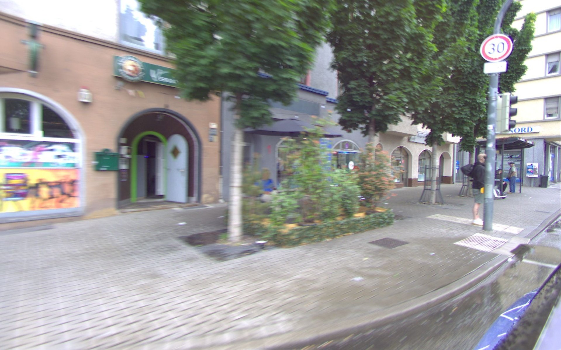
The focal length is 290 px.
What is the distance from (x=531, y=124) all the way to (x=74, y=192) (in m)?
29.3

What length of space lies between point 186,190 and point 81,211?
9.69ft

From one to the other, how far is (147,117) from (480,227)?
366 inches

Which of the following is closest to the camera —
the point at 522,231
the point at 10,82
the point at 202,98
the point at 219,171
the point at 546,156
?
the point at 202,98

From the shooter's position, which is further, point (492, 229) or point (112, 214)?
point (112, 214)

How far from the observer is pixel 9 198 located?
21.2 ft

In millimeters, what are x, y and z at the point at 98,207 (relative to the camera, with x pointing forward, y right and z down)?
(7411, -4560, 887)

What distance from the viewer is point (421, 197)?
42.3 feet

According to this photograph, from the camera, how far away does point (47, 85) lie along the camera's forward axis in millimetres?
6647

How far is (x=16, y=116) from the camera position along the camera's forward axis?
6910 mm

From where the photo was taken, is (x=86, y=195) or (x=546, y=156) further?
(x=546, y=156)

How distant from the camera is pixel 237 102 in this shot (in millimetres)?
5286

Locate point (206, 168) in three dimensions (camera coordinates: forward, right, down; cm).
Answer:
(929, -227, -9)

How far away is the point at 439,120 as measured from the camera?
10810 mm

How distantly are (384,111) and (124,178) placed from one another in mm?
7399

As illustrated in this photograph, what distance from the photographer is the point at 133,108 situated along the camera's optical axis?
7853mm

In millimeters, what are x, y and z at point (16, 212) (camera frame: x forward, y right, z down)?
(6527, -5850, 885)

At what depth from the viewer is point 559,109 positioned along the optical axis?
70.3 feet

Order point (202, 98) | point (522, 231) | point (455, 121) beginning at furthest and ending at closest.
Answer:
point (455, 121) > point (522, 231) > point (202, 98)

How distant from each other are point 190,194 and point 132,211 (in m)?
1.95

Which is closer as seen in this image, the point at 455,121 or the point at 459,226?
the point at 459,226

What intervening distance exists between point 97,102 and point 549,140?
29.2m

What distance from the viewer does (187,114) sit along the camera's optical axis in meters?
8.83
